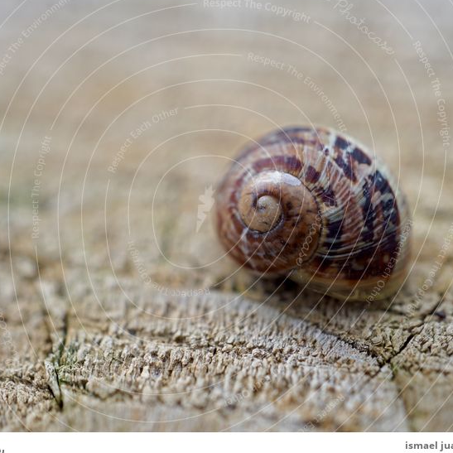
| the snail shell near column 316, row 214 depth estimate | 10.7 centimeters. |
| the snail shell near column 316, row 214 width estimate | 3.0 centimeters. |
